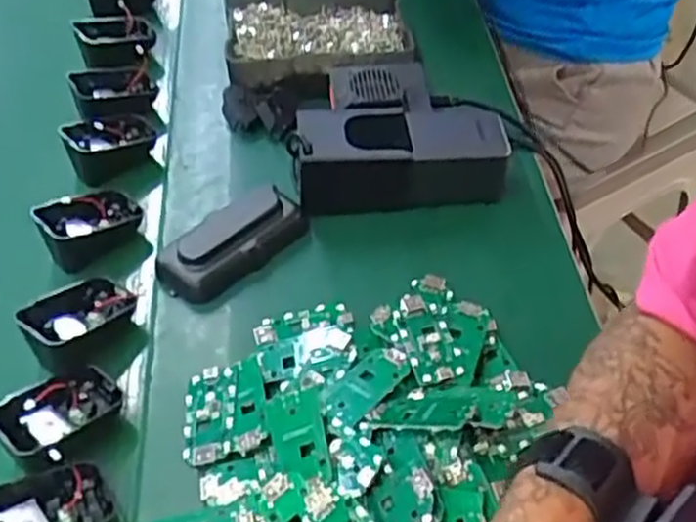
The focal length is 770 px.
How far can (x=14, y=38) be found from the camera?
1099 millimetres

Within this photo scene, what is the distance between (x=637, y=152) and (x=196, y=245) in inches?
26.79

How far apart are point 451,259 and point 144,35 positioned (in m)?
0.38

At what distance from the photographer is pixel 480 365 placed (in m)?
0.48

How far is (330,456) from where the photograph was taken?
432 mm

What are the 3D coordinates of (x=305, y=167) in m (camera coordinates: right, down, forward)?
(-0.030, -0.066, 0.551)

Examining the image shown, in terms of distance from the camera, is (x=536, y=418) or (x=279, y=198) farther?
(x=279, y=198)

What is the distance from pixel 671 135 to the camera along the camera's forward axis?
1014 mm

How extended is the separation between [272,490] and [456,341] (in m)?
0.14

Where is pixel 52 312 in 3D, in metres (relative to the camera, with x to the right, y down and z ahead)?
(-0.191, 0.033, 0.512)

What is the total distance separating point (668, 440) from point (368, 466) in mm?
156

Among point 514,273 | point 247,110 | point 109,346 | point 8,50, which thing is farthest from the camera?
point 8,50

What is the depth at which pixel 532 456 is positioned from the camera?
0.34 m

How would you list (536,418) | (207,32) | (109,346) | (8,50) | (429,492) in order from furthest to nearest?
(8,50) → (207,32) → (109,346) → (536,418) → (429,492)

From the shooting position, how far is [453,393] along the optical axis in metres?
0.45

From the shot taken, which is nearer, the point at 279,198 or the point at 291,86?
the point at 279,198

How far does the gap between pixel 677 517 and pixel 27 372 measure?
1.562 ft

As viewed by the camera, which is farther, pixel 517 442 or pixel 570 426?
pixel 517 442

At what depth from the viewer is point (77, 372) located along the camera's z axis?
49.0 cm

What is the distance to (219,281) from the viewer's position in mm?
533

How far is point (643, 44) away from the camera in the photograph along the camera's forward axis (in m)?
0.86

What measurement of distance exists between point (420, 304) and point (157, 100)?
339 millimetres

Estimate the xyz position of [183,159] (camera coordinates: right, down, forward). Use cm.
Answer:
(-13.2, -8.2, 63.2)
